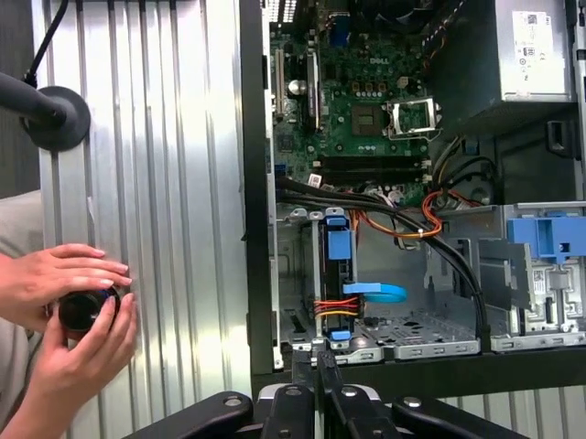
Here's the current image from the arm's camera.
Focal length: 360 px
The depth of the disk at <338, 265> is 34cm.
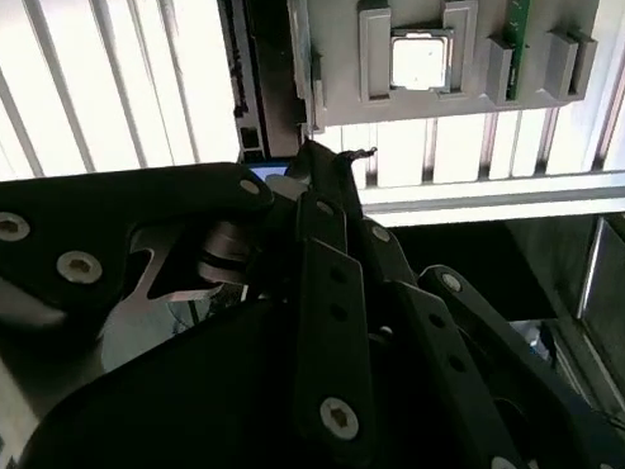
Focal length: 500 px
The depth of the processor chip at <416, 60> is 29cm.
